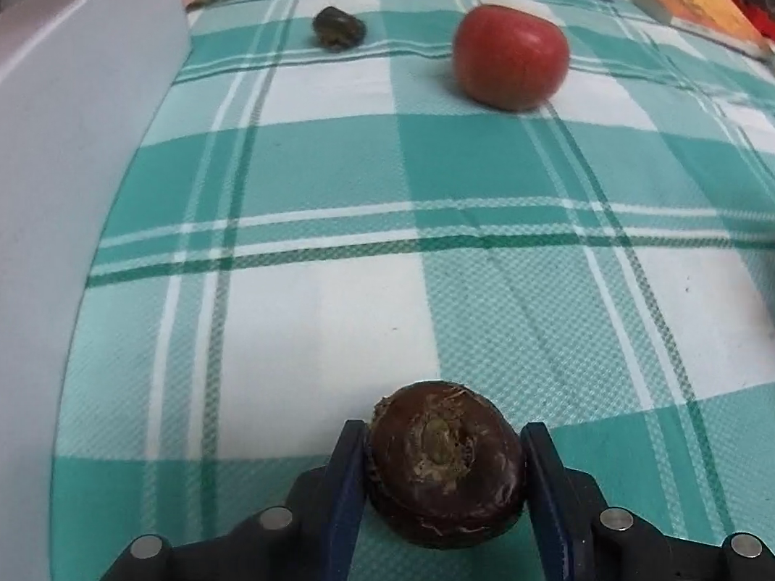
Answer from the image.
Q1. Please tell me whether the green checked cloth or the dark brown wrinkled fruit at pixel 446,468 is farther from the camera.
A1. The green checked cloth is deeper.

Q2. The dark brown wrinkled fruit at pixel 446,468: how wide? Round it.
A2. Maybe 4 cm.

Q3. depth from camera for the red apple
Round it.
A3. Its depth is about 20 cm.

